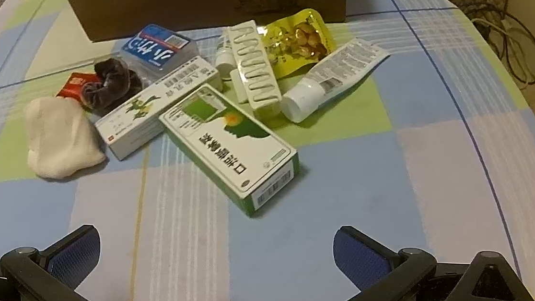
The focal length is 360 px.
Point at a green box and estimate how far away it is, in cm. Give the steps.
Pixel: (230, 142)
Opposite edges: (203, 170), (255, 118)
Size in the image = sqrt((255 - 203)^2 + (170 - 118)^2) = 74 px
Physical size ≈ 5.9 cm
Depth = focal length * physical size / size in the image = 360 * 5.9 / 74 = 28.7 cm
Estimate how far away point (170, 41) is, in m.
0.376
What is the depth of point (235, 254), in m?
0.256
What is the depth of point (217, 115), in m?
0.297
